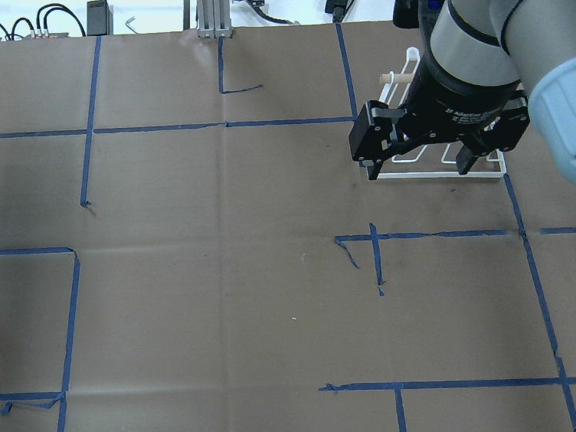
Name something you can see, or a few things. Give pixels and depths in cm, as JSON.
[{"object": "aluminium frame post", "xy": [214, 21], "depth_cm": 103.3}, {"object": "black power adapter", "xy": [99, 13], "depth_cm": 121.6}]
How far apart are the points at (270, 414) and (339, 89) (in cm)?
60.2
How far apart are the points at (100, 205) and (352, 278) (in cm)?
44.2
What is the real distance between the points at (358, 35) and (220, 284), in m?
0.583
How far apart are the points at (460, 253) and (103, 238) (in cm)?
58.4
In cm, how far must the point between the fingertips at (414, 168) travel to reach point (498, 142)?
8.1
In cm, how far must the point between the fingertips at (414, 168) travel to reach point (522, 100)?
12.0
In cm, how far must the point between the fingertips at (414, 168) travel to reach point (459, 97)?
16.3
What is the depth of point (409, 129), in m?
0.473
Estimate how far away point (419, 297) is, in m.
0.829
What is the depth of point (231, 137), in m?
0.970
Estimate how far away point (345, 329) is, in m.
0.814
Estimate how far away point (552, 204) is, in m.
0.879
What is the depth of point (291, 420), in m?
0.765
